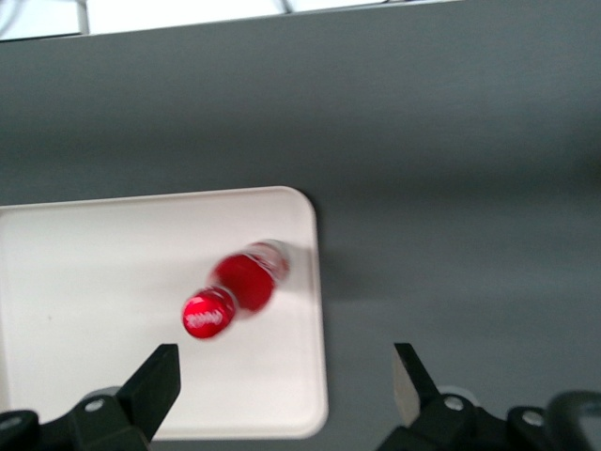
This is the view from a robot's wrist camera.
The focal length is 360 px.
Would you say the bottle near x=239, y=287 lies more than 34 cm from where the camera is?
Nope.
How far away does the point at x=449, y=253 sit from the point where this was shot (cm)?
37 cm.
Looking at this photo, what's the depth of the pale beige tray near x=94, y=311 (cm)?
40 cm.
